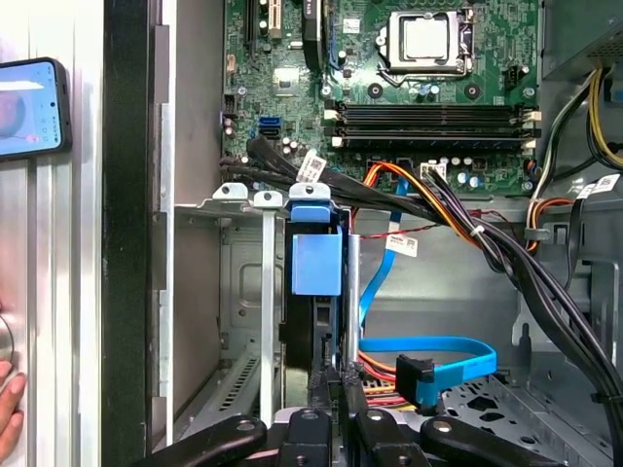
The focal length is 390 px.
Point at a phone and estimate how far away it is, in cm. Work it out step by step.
Location: (34, 107)
Edges: (36, 58), (36, 156)
Size in pixels = 156 - 58 = 98 px
Real size ≈ 8.0 cm
Distance = focal length × real size / size in pixels = 390 × 8.0 / 98 = 31.8 cm
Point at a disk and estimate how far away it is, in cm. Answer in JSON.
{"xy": [316, 292], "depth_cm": 16.5}
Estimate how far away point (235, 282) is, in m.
0.319
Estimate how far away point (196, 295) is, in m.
0.258
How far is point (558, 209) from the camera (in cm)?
25.7
